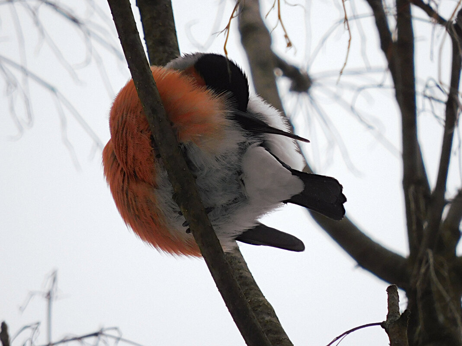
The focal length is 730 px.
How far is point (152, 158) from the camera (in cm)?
35.2
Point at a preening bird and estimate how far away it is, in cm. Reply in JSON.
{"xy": [215, 156], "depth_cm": 36.1}
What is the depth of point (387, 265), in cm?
48.3
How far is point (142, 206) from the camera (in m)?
0.369
